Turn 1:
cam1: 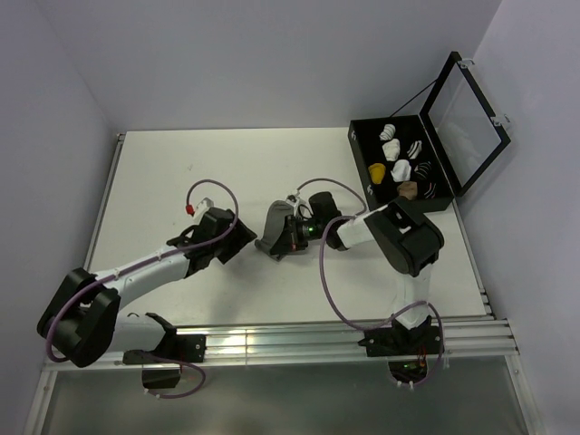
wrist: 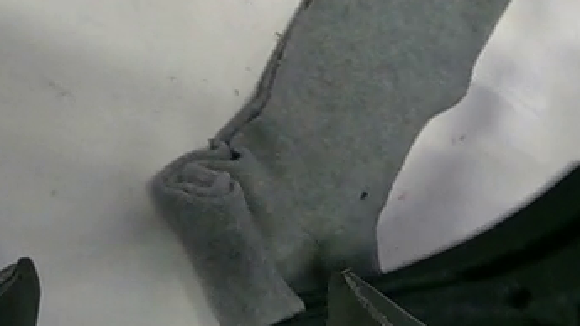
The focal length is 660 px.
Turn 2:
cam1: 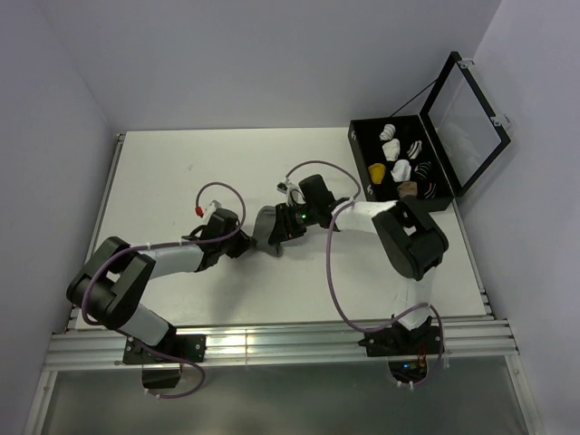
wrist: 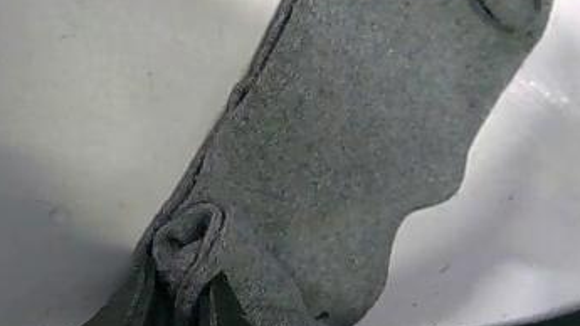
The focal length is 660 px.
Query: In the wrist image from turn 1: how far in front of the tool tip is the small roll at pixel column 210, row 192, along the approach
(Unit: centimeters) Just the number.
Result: 5.1
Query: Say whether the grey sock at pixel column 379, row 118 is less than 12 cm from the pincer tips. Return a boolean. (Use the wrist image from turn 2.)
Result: True
